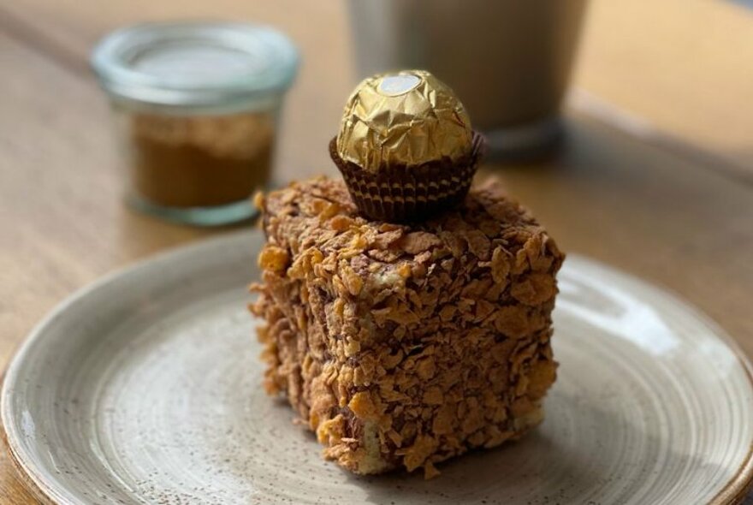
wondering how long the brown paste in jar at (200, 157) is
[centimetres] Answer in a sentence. The span of the brown paste in jar at (200, 157) along its longest direction is 4.6 centimetres.
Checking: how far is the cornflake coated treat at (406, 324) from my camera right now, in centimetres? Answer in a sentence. The estimated depth of the cornflake coated treat at (406, 324) from the camera is 47.5 centimetres.
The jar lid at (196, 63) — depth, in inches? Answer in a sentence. Seen from the camera, the jar lid at (196, 63) lies at a depth of 25.5 inches.
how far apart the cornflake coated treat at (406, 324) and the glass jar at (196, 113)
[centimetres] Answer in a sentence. The segment joining the cornflake coated treat at (406, 324) and the glass jar at (196, 113) has a length of 17.2 centimetres.
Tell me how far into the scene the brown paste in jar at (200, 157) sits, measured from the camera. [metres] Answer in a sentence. From the viewpoint of this photo, the brown paste in jar at (200, 157) is 0.629 metres away.
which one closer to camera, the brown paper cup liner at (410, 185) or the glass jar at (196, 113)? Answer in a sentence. For the brown paper cup liner at (410, 185) versus the glass jar at (196, 113), closer to the camera is the brown paper cup liner.
